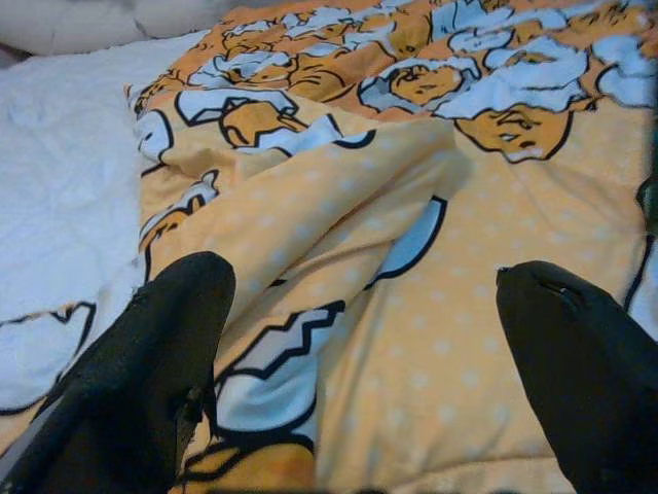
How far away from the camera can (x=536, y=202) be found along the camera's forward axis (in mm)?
345

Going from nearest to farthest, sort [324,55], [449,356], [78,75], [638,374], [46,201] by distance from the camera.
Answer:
[638,374] → [449,356] → [46,201] → [324,55] → [78,75]

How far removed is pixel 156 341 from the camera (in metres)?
0.065

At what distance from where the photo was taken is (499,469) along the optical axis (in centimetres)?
23.3

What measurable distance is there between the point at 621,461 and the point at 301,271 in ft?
0.808

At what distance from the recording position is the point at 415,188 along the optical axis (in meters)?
0.359

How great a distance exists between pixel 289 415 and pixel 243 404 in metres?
0.028

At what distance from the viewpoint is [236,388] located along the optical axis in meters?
0.245

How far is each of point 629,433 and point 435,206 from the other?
12.64 inches

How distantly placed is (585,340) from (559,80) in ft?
1.800

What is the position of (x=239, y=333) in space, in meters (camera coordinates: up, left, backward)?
(-0.056, 0.061, -0.272)

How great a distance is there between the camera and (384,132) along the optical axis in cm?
34.4

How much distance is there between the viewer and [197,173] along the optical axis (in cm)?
41.8

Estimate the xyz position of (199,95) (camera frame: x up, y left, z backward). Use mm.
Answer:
(181, 159, -498)

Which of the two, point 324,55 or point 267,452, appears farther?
point 324,55

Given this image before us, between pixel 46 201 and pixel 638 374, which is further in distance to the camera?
pixel 46 201

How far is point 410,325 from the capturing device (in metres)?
0.290

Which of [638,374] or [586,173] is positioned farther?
[586,173]

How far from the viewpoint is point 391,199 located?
13.57 inches

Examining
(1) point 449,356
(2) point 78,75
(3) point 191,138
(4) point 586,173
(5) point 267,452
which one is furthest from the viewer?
(2) point 78,75

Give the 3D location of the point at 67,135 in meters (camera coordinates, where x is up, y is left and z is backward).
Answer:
(0.193, 0.461, -0.721)

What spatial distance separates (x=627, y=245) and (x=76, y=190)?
2.002 ft

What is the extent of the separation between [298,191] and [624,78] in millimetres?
440
